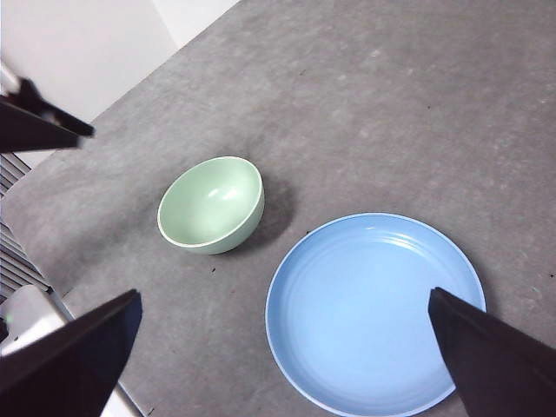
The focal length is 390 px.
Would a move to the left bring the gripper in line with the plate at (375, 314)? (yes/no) no
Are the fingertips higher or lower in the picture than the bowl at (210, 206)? The fingertips are lower in the picture.
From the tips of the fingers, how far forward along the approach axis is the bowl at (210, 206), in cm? It's 39cm.
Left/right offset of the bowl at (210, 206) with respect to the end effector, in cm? It's 10cm left.
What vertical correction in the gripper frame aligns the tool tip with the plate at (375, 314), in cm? It's 16cm down in the gripper's frame.
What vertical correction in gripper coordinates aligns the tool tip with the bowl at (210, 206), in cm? Go 12cm down.
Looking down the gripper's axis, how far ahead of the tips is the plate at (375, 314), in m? Estimated 0.21m.
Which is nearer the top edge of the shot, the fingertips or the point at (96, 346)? The fingertips are closer to the top edge than the point at (96, 346).
